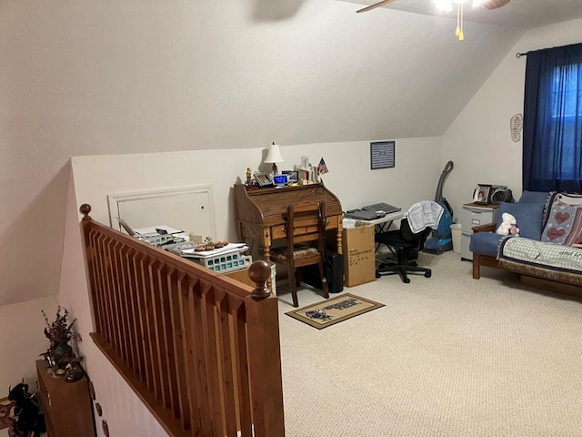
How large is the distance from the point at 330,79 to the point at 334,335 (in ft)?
6.89

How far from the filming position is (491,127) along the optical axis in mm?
5363

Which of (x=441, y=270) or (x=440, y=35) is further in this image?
(x=441, y=270)

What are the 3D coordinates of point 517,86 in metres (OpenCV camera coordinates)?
(2.52, -1.47, 5.02)

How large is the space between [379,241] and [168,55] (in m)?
2.75

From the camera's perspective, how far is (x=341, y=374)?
2869 mm

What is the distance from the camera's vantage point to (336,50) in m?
3.56

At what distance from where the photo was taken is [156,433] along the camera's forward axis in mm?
2141

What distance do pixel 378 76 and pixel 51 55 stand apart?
2740mm

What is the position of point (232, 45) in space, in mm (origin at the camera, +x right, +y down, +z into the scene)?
(-389, -1142, 2992)

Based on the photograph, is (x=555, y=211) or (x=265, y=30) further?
(x=555, y=211)

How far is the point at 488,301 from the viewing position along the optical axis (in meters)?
3.97

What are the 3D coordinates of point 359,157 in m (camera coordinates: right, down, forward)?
(0.77, -0.68, 5.07)

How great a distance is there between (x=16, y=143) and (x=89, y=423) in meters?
2.27

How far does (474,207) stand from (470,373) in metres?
2.73

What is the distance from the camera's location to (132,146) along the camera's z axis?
3312 mm

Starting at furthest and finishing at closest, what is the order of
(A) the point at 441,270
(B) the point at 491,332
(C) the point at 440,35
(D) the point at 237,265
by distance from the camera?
(A) the point at 441,270, (C) the point at 440,35, (B) the point at 491,332, (D) the point at 237,265

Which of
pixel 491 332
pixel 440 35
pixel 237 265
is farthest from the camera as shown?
pixel 440 35

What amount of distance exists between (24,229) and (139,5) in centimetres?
189

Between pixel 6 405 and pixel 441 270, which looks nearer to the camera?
pixel 6 405

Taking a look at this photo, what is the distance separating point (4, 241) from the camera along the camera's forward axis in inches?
130

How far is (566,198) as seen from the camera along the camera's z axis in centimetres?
444

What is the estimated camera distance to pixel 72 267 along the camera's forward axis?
11.7ft
